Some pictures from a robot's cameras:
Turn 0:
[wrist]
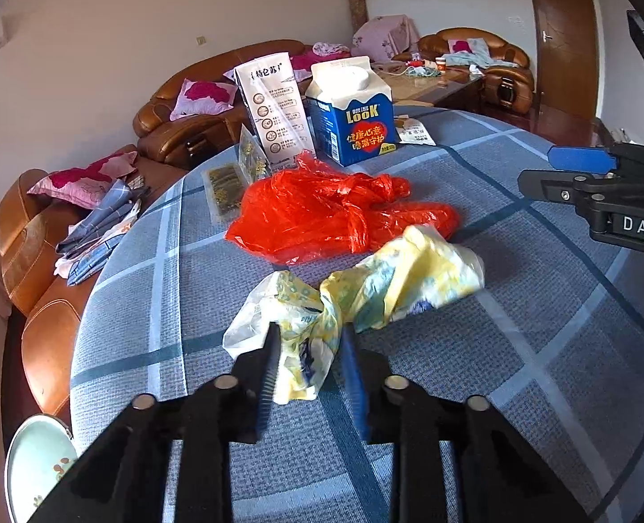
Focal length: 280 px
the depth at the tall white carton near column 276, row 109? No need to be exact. Looks like 24 cm.
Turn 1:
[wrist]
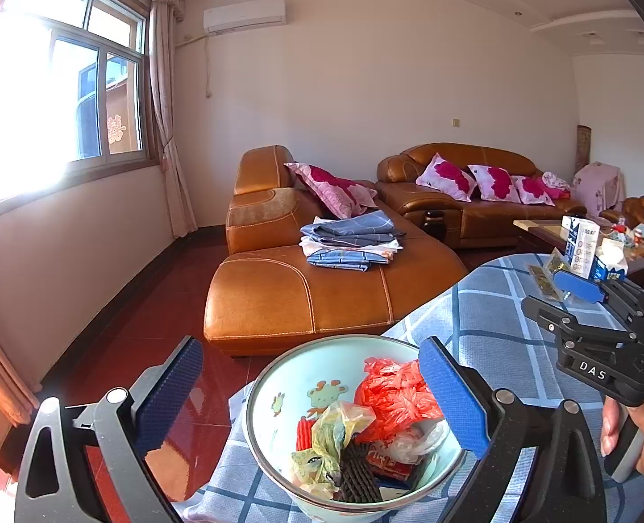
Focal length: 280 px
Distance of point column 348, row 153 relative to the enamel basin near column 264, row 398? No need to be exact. Around 256 cm.
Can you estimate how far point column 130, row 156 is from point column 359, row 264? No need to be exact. 193 cm or so.
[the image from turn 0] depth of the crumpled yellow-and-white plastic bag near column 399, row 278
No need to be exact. Approximately 13 cm.
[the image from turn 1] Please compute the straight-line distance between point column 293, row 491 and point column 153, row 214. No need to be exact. About 234 cm, straight-line.
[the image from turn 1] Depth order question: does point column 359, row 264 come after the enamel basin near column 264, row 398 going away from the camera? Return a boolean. True
